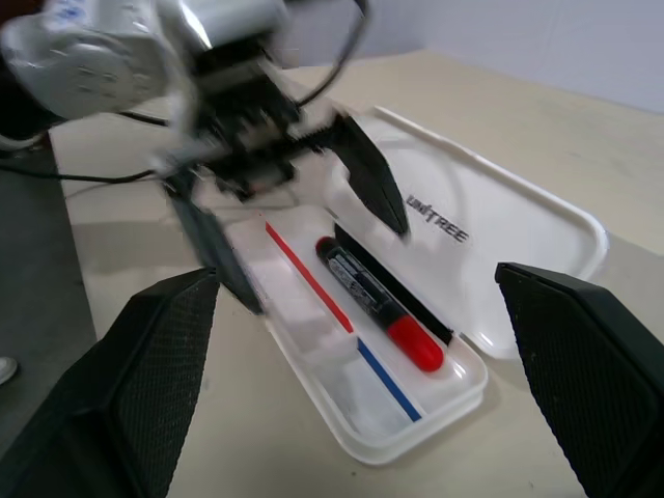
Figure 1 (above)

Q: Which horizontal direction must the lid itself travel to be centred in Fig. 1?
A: Left
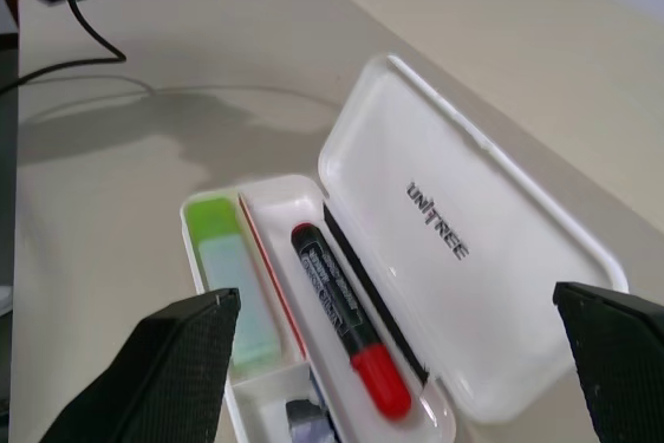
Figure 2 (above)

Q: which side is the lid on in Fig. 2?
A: Right
